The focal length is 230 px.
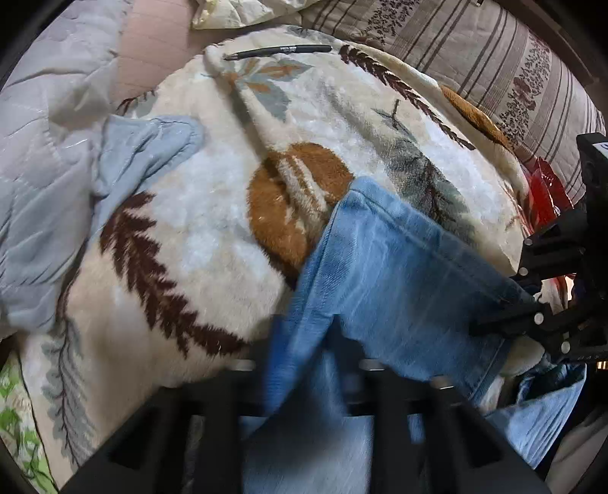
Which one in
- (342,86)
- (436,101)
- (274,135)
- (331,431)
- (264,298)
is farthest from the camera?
(436,101)

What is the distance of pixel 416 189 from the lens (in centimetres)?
16.4

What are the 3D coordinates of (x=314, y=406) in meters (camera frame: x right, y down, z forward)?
(0.006, 0.073, 0.102)

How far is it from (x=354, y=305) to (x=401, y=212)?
0.062 meters

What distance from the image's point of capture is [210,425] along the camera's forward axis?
50mm

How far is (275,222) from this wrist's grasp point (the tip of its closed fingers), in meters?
0.061

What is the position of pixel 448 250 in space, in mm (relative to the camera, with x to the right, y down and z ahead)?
(89, -7, 122)

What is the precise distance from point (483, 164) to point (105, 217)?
38.0 centimetres

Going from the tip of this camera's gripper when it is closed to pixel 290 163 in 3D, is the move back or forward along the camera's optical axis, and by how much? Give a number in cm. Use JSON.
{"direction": "forward", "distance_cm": 2.1}

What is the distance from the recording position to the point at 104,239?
11.1 cm

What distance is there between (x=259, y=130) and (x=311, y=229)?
0.099 m

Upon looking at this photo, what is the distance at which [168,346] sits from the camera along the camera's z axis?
111mm

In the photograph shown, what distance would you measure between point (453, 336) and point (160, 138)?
0.258 meters

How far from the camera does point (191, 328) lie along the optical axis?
11.7 cm

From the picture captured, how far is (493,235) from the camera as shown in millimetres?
175

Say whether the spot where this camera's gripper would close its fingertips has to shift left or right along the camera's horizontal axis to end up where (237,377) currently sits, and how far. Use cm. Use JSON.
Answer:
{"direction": "left", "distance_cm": 2.3}

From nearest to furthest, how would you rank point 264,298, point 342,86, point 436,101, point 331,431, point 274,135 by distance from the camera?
point 331,431
point 264,298
point 274,135
point 342,86
point 436,101

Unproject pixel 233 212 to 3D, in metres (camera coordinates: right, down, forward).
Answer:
(-0.043, -0.031, 0.139)

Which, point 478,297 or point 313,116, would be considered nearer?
point 478,297

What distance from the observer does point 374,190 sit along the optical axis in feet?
0.430

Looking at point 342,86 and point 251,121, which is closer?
point 251,121

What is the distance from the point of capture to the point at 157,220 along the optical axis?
0.128 metres

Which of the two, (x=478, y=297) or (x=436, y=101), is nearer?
(x=478, y=297)

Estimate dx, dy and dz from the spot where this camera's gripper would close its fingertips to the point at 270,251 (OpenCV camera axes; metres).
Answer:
(-0.018, -0.041, 0.005)

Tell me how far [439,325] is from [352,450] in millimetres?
89

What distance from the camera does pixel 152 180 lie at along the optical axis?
13.2 cm

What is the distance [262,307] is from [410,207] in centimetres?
10.7
